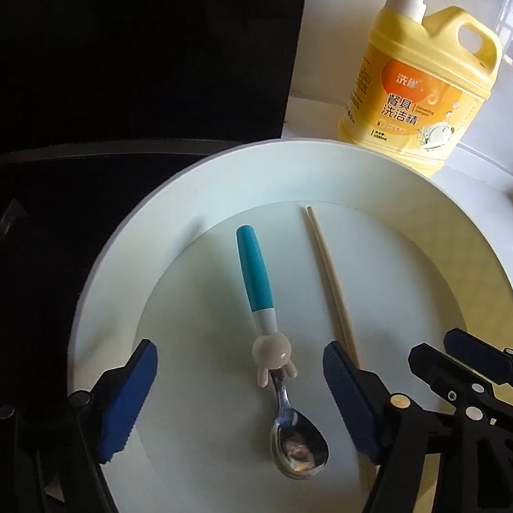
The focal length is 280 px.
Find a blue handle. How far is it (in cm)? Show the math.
Pixel: (249, 249)
Opposite edges: (242, 226), (263, 309)
Size in the image = √((263 - 242)² + (309 - 226)²) = 86 px
Real size ≈ 5.4 cm
Depth = focal length × real size / size in the image = 280 × 5.4 / 86 = 17.6 cm
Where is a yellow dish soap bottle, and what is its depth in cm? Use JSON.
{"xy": [421, 88], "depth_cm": 16.4}
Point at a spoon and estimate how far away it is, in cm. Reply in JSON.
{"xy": [299, 451], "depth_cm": 12.5}
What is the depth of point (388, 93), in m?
0.181
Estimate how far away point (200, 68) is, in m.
0.193
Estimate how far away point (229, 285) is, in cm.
18.3
